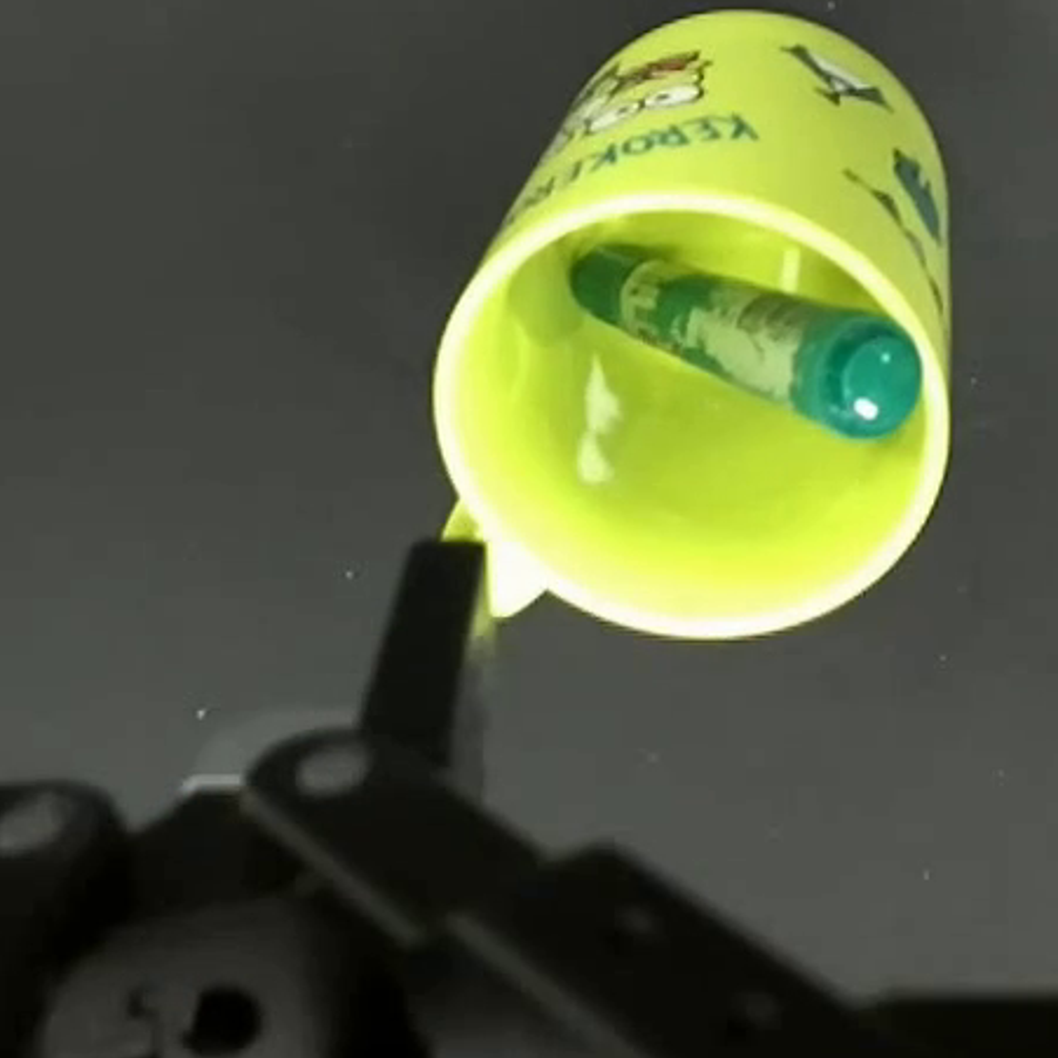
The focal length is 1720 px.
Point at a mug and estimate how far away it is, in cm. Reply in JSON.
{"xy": [669, 510], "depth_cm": 32.2}
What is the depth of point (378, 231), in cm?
38.7
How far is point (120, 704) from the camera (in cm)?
47.8
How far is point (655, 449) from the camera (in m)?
0.335
